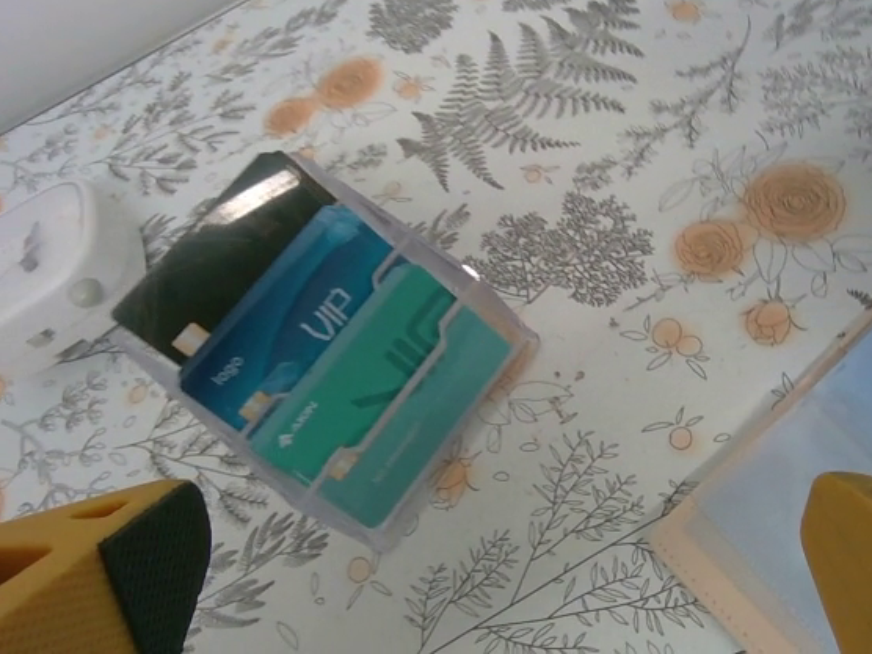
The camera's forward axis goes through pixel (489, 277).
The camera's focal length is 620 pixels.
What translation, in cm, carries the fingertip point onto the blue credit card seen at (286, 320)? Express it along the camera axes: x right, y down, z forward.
(-7.9, -1.9, 14.0)
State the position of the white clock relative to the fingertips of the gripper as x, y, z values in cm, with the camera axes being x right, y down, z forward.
(-20.6, -4.7, 20.3)
